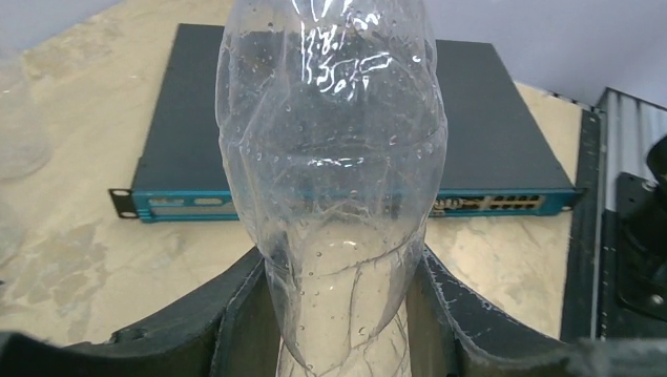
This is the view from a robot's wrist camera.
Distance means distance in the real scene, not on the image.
The distance of the spot at column 209, row 217 from the spot at column 610, row 40 is about 61 cm.
The distance of the spot at column 257, row 29 from the spot at column 601, row 105 is about 73 cm.
The distance of the spot at column 4, row 54 from the spot at column 225, row 106 is about 40 cm.
